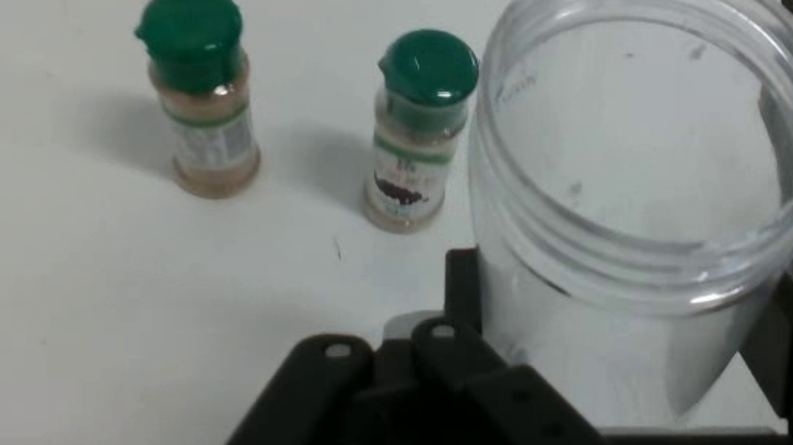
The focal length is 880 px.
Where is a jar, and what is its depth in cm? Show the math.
Location: (189, 29)
Opposite edges: (161, 103), (248, 79)
Apparent span = sqrt((248 - 161)**2 + (103 - 79)**2) = 90 px
Actual span ~ 3.4 cm
Depth = focal length * actual span / apparent span = 880 * 3.4 / 90 = 33.2 cm
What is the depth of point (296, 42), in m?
0.456
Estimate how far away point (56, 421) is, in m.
0.342
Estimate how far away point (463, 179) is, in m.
0.425
